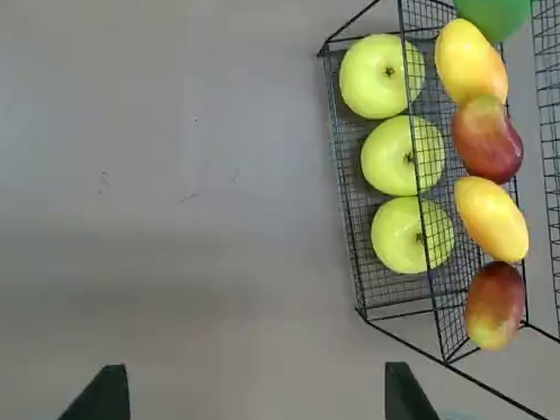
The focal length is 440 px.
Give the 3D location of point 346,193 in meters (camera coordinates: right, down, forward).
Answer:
(0.101, -0.026, 0.664)

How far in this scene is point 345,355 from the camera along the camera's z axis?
0.683 meters

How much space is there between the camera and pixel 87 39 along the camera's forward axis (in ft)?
2.061

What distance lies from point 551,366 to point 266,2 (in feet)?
2.409

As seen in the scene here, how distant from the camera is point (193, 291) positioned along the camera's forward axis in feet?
2.170

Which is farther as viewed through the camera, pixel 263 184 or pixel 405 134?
pixel 263 184

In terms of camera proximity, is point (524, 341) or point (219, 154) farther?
point (524, 341)

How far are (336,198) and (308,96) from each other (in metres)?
0.160

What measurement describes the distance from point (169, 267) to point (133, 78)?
283 millimetres

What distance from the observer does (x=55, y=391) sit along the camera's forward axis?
65.7cm

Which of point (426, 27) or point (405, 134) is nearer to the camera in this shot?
point (405, 134)

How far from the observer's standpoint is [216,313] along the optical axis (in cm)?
66.6

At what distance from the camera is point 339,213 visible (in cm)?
66.8

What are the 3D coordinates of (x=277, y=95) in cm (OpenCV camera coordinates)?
(-0.3, -17.1, 65.0)

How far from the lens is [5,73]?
624 mm

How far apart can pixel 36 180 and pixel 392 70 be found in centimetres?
52.3

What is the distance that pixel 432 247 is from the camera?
0.580 metres

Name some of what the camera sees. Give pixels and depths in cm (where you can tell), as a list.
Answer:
- mangoes [491, 217]: 46.2 cm
- fruit shelf [428, 312]
